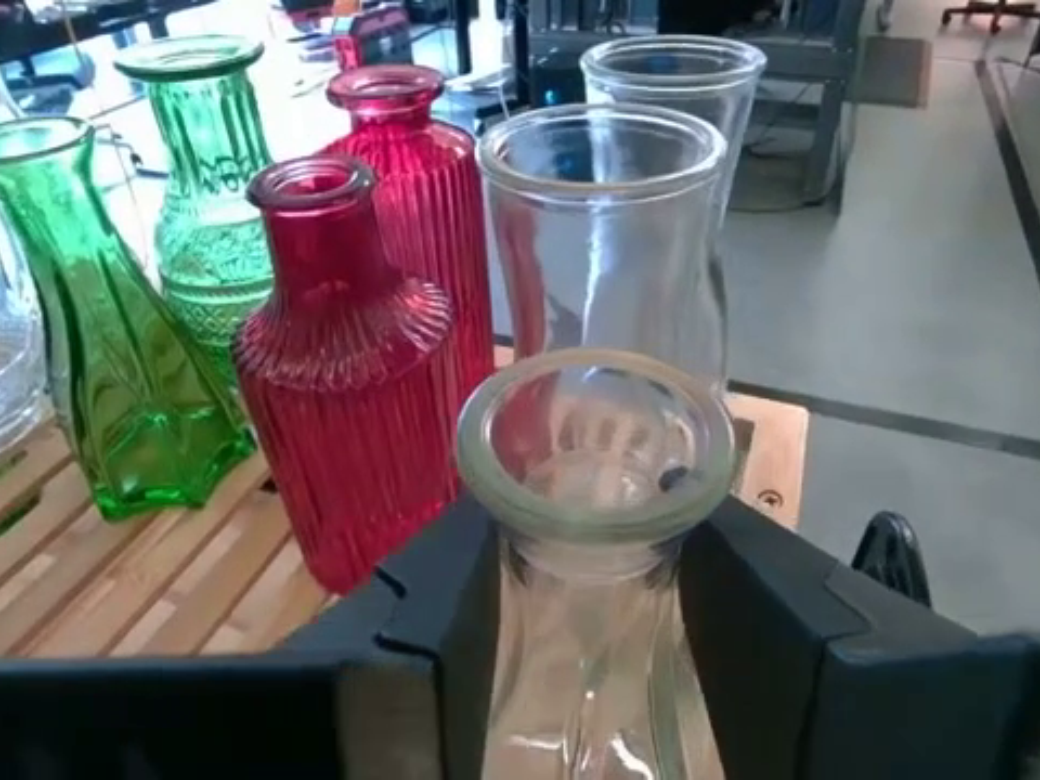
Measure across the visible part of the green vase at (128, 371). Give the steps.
Physical size ≈ 13.3 cm
Edges: (14, 122), (191, 506)
Apparent size = √((191 - 14)² + (506 - 122)²) = 423 px
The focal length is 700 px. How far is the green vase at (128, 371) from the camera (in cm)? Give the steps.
Depth = focal length · physical size / apparent size = 700 · 13.3 / 423 = 22.0 cm
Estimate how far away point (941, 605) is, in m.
1.394
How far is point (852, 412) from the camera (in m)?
1.864
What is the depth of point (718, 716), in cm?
8.6
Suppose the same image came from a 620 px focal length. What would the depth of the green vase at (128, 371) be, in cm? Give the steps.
Depth = focal length · physical size / apparent size = 620 · 13.3 / 423 = 19.5 cm
